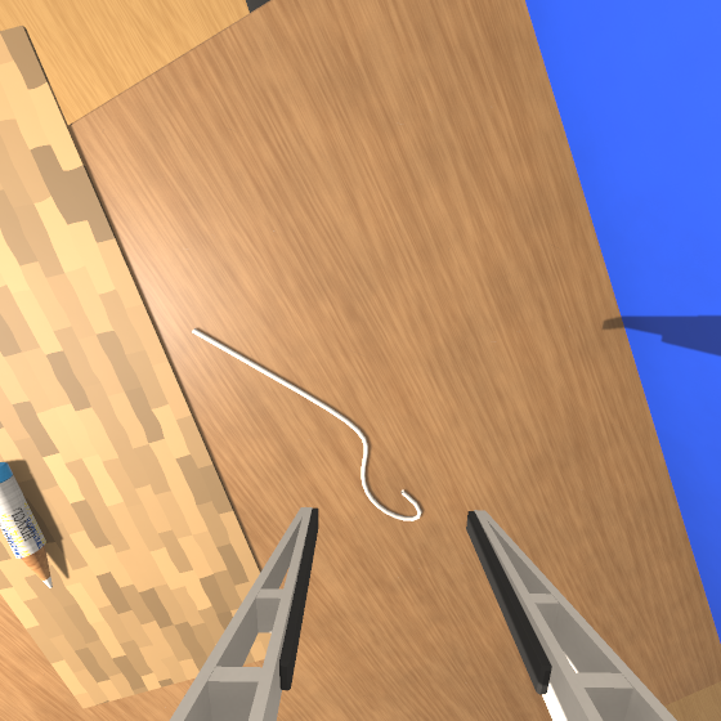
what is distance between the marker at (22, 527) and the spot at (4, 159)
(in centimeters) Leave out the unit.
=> 26.8
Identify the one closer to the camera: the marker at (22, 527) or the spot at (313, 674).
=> marker at (22, 527)
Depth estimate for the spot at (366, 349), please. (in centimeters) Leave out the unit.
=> 25.9
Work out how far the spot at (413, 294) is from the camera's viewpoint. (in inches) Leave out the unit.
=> 9.9
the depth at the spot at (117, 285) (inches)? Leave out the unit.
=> 9.1
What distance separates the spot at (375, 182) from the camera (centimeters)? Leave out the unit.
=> 22.9
